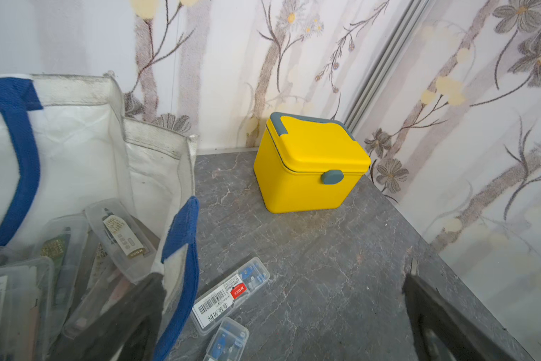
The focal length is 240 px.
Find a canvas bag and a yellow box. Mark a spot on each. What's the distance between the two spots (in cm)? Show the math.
Canvas bag: at (40, 142), depth: about 24.7 cm
Yellow box: at (311, 163), depth: about 43.0 cm
Offset across the image: about 30.6 cm
Depth offset = 43.0 - 24.7 = 18.3 cm
Distance = sqrt(offset across the image^2 + depth offset^2) = sqrt(30.6^2 + 18.3^2) = 35.7 cm
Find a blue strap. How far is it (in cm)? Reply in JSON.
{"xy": [7, 96], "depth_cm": 20.8}
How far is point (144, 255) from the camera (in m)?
0.305
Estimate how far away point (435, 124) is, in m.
0.649
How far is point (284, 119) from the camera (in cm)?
49.5
